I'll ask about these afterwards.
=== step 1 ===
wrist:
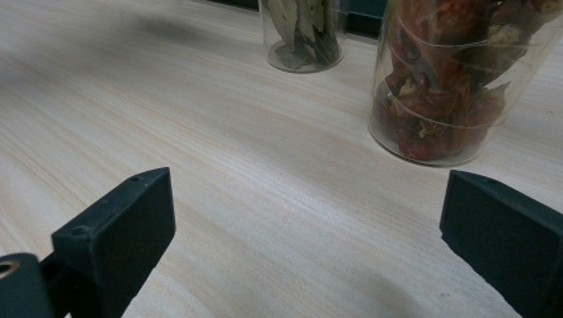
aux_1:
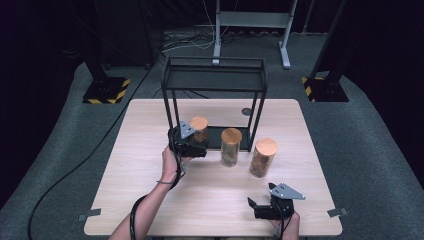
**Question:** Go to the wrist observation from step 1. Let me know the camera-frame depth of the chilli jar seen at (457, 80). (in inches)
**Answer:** 4.6 inches

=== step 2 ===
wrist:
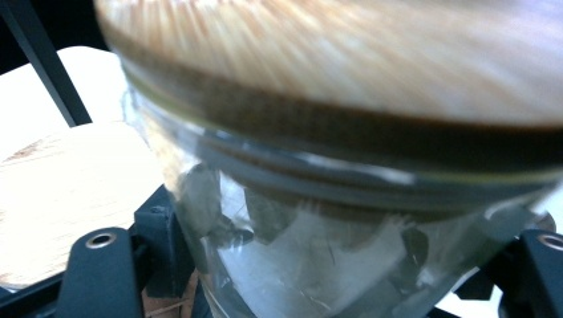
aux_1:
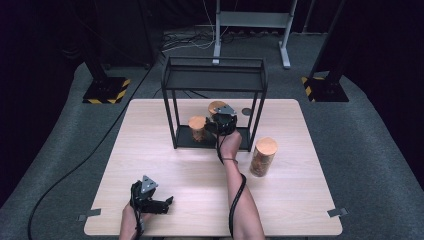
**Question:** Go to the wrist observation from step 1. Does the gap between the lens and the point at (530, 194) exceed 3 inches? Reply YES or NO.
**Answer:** YES

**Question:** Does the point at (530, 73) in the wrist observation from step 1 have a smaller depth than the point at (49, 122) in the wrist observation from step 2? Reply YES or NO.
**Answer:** YES

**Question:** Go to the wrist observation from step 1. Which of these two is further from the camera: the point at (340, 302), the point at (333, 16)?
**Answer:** the point at (333, 16)

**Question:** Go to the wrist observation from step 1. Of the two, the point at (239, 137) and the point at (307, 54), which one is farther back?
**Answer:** the point at (307, 54)

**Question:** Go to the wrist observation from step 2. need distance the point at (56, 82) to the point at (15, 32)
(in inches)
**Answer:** 1.1 inches

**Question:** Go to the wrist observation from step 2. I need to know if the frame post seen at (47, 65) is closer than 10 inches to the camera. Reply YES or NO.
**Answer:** YES

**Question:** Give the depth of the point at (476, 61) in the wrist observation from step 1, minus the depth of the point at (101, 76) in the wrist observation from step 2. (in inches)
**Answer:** -9.4 inches

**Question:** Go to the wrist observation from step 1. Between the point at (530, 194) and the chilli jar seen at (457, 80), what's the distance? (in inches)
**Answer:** 2.8 inches

